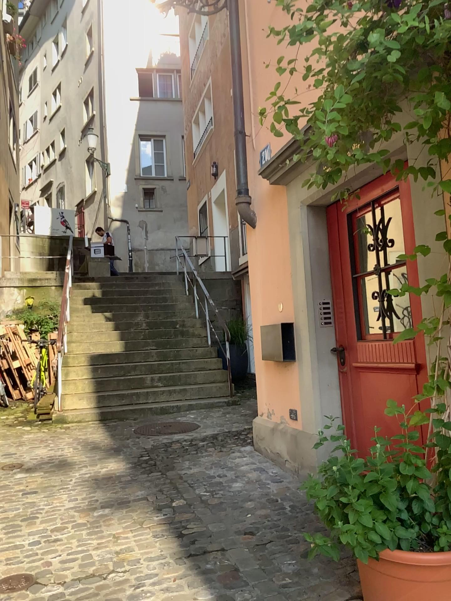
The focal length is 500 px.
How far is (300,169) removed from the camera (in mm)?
3377

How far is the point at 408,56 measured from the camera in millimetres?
1818

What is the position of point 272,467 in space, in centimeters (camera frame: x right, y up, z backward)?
(35, -129, -383)

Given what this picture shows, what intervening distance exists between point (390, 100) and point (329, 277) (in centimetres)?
165

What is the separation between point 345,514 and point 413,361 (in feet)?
3.24

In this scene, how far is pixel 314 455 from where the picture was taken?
3.22 meters

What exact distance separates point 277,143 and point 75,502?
2.90 meters

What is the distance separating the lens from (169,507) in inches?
125

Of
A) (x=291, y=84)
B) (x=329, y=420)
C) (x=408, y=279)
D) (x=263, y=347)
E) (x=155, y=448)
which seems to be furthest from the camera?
(x=155, y=448)

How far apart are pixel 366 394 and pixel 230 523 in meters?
1.14

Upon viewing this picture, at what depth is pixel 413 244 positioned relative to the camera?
93.1 inches

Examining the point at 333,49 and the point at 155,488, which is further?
the point at 155,488

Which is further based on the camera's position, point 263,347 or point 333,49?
point 263,347

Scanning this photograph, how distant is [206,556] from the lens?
2494 mm

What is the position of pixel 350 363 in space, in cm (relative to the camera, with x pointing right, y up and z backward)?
(83, -44, -336)

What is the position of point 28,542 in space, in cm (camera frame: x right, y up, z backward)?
(-110, -135, -277)

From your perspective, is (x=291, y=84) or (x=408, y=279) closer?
(x=408, y=279)

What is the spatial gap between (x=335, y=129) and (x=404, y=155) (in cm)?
45

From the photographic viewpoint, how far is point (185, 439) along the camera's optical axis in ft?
15.8

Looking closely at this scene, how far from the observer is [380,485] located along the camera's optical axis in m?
1.78

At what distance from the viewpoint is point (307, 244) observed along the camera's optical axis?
3523 mm

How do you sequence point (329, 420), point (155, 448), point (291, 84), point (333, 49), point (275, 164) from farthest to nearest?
point (155, 448) > point (275, 164) > point (291, 84) > point (329, 420) > point (333, 49)

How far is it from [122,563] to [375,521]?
1.38 metres
